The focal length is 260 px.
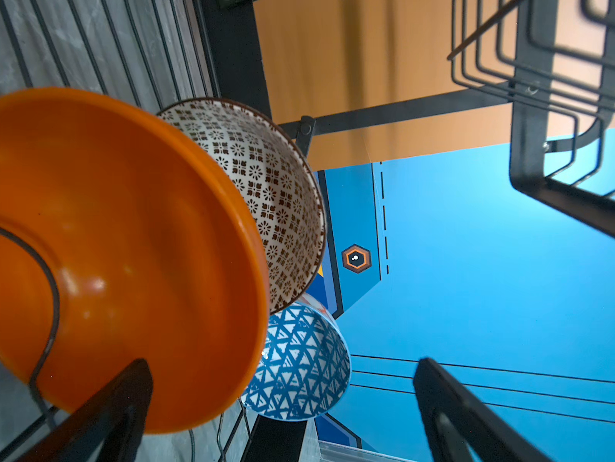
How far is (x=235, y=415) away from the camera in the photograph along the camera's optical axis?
229mm

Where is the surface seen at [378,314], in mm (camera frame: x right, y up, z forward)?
(114, -128, 440)

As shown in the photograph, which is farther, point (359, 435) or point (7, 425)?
point (359, 435)

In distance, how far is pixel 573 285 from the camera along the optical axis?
0.352 m

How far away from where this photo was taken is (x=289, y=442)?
0.237m

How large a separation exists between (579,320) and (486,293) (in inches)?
4.28

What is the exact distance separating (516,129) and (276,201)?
15.8cm

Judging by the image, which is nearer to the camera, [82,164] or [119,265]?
[82,164]

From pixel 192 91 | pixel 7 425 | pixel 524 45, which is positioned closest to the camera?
pixel 7 425

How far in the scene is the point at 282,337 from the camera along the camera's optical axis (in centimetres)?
26.1

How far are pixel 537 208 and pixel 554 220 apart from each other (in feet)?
0.076

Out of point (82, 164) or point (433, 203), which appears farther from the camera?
point (433, 203)

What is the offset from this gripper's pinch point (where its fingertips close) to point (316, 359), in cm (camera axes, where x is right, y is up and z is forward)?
(1.6, -6.7, 15.7)

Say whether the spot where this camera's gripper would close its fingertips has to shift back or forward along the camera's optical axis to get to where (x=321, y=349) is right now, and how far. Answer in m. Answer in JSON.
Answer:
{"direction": "forward", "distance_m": 0.155}

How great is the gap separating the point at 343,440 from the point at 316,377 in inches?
18.29

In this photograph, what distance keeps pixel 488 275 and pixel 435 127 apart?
20.2 centimetres

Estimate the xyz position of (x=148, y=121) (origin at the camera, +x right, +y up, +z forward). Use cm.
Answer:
(-4.3, 2.8, 6.5)

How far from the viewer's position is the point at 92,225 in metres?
0.095

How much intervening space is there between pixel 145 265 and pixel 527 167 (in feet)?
0.742

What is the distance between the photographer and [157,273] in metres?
0.107

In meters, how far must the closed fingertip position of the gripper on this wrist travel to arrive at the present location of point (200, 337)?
0.038

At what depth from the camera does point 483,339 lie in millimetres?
412

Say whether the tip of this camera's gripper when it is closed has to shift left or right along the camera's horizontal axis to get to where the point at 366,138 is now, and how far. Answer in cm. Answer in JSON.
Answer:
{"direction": "right", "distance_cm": 8.3}

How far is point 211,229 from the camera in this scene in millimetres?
92

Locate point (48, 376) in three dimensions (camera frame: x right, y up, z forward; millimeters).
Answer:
(-101, -53, 94)

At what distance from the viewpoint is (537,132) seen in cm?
16.9

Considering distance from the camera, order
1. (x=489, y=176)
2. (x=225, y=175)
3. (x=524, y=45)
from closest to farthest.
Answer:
(x=225, y=175)
(x=524, y=45)
(x=489, y=176)
